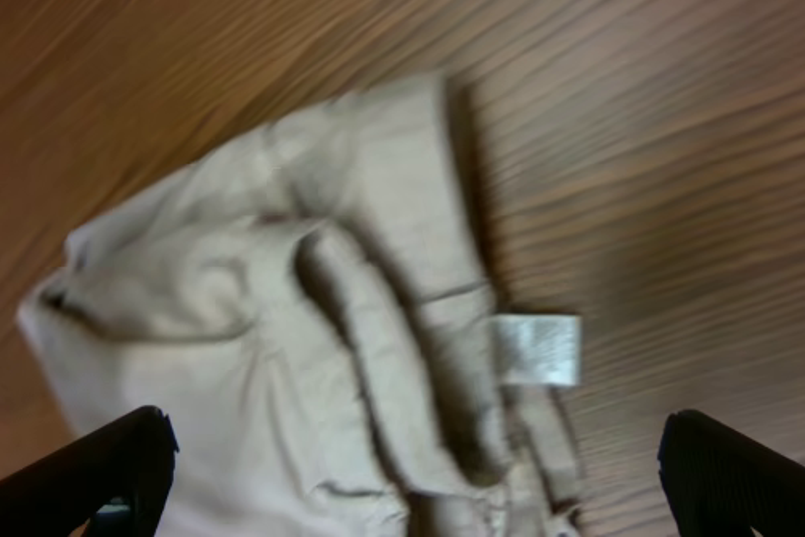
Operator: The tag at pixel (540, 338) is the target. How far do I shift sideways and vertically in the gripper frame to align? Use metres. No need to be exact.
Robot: right by 0.06 m and down by 0.08 m
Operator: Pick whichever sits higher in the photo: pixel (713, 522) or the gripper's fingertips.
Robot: the gripper's fingertips
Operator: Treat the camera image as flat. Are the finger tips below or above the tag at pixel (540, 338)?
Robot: below
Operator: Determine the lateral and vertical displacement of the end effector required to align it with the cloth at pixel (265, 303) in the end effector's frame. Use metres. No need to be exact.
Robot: left by 0.07 m and down by 0.05 m
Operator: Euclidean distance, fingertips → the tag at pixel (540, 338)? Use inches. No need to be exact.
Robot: 7 in
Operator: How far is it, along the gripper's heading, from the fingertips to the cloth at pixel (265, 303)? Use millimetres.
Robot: 129 mm
